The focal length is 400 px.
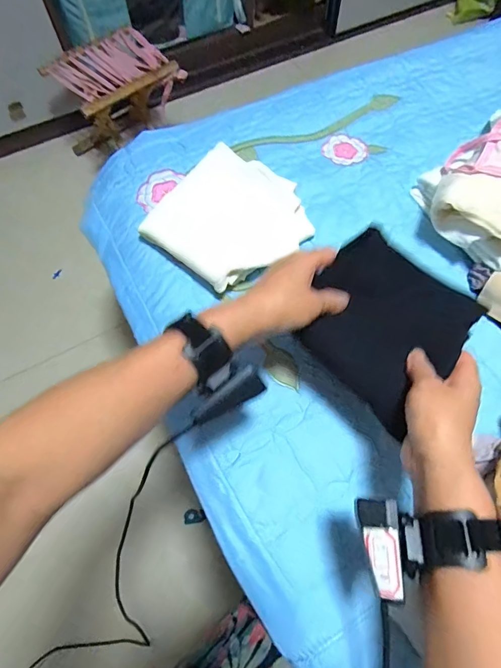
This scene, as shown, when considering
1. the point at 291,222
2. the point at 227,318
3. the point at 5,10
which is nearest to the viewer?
the point at 227,318

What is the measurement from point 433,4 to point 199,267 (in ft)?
6.247

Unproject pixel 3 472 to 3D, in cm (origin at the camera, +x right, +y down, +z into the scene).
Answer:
(-15.0, 8.4, 24.4)

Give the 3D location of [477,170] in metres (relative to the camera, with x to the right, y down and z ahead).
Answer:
(0.283, -0.204, 0.501)

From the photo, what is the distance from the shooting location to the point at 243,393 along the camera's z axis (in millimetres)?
359

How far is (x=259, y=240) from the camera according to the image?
1.743ft

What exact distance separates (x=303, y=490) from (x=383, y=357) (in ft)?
0.533

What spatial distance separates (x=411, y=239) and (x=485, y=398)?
9.16 inches

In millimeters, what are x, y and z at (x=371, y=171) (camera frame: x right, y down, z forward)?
(189, -255, 627)

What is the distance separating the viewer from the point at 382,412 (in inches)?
15.87

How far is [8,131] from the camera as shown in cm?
125.9

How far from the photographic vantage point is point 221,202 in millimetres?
549

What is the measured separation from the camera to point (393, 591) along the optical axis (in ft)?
0.925

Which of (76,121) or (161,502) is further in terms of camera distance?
(76,121)

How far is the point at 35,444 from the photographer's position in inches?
10.34

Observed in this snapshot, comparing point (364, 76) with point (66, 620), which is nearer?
point (364, 76)

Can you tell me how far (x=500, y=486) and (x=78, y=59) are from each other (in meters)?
1.411

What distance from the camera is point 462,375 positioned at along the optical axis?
0.364 metres

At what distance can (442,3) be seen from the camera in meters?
1.670

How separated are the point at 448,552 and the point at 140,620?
0.788 meters

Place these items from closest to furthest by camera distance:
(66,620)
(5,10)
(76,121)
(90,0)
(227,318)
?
(227,318), (66,620), (5,10), (90,0), (76,121)

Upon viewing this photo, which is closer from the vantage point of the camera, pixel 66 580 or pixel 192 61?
pixel 66 580

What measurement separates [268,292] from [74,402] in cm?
18.4
